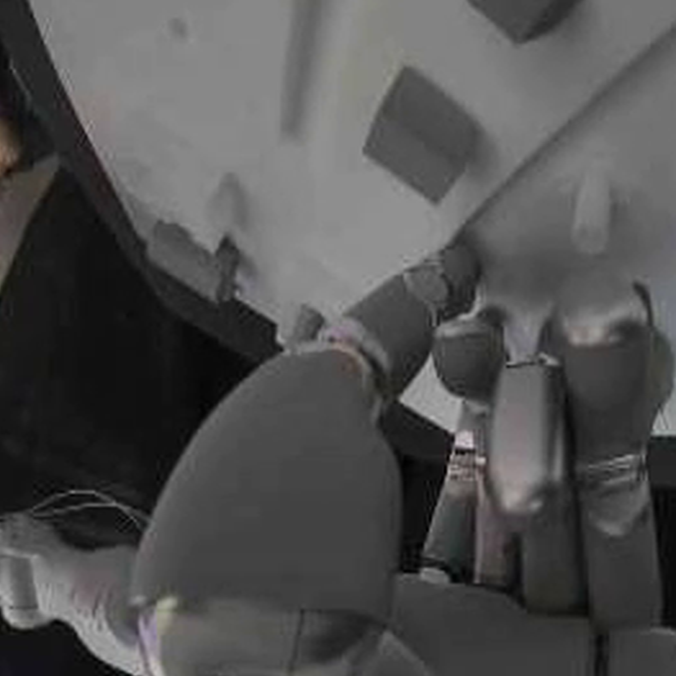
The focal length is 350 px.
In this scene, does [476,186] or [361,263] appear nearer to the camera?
[476,186]

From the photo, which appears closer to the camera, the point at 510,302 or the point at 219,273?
the point at 510,302

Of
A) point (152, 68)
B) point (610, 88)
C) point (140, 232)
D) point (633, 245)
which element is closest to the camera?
point (610, 88)

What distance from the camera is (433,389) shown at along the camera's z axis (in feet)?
0.88

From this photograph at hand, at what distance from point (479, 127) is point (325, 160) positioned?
0.05 metres

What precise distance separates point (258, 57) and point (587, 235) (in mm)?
97

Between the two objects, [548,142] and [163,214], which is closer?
[548,142]

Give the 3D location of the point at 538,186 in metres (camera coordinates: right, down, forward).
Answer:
(0.055, -0.036, 0.085)

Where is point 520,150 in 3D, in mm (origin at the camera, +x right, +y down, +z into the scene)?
(42, -38, 72)

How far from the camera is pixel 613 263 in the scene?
0.278 ft

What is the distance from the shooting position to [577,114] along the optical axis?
63 mm

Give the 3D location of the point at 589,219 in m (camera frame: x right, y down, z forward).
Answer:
(0.060, -0.025, 0.068)

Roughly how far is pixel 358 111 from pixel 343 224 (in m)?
0.06

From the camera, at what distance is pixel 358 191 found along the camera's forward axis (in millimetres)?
118

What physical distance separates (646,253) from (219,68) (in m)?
0.14

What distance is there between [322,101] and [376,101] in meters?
0.03

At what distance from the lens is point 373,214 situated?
12.5cm

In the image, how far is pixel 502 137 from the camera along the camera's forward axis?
73mm

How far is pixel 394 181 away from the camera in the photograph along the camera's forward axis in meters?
0.10

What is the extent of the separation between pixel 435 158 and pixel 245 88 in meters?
0.07

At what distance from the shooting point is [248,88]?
102 millimetres

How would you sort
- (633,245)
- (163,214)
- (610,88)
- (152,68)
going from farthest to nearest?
(163,214)
(152,68)
(633,245)
(610,88)

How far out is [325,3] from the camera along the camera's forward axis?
7.7 cm
